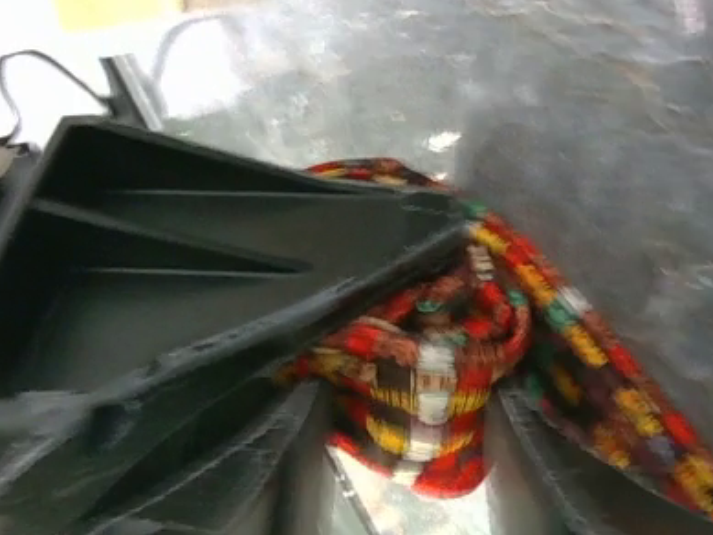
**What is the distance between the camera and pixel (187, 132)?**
About 40.9 centimeters

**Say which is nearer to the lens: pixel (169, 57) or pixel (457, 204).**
Pixel (457, 204)

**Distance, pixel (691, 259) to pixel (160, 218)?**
About 9.8 centimeters

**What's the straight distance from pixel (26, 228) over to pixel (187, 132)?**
About 29.3 centimeters

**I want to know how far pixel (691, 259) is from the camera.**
About 10.6 centimeters

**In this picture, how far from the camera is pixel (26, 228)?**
About 12.7 centimeters

